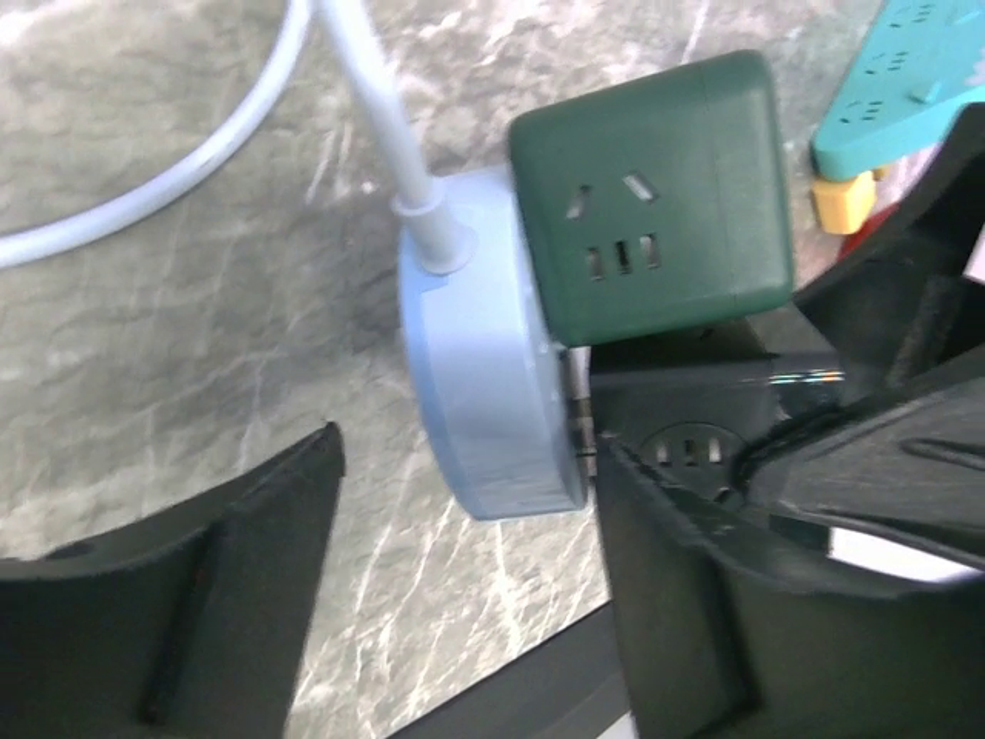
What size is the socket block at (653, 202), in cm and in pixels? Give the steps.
Actual span: about 5.5 cm
Endpoints: (525, 230), (783, 174)
Span in the image = sqrt((783 - 525)^2 + (230 - 174)^2) = 264 px
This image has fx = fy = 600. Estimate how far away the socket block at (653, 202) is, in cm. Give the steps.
Depth = focal length * actual span / span in the image = 600 * 5.5 / 264 = 12.5 cm
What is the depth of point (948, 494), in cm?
13.5
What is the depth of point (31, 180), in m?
0.15
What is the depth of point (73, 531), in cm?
17.5
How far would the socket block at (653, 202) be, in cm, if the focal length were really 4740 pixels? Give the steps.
Depth = focal length * actual span / span in the image = 4740 * 5.5 / 264 = 98.8 cm
